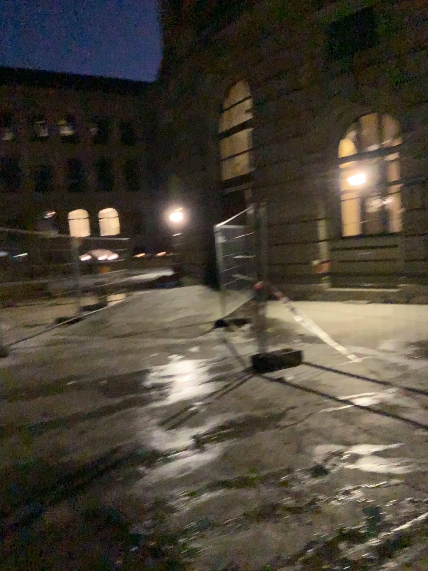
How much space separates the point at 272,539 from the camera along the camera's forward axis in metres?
2.39

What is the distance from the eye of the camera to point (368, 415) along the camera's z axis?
3.98 metres

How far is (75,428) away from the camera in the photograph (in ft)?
13.4

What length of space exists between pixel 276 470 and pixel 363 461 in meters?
0.59

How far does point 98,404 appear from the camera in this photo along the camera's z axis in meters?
4.71

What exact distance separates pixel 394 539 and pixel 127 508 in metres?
1.45

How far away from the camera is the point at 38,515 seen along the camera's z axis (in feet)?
8.89

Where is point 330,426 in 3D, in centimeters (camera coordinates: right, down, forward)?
(94, 118, 381)

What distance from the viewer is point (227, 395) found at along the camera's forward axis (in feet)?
15.6

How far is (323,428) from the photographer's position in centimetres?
377

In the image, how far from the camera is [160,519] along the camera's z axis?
2.61m

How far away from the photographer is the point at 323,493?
110 inches

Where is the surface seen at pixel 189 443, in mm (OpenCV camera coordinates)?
(-180, 1257, 3627)

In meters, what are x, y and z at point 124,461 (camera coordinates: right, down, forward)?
(-0.63, 1.29, 3.37)
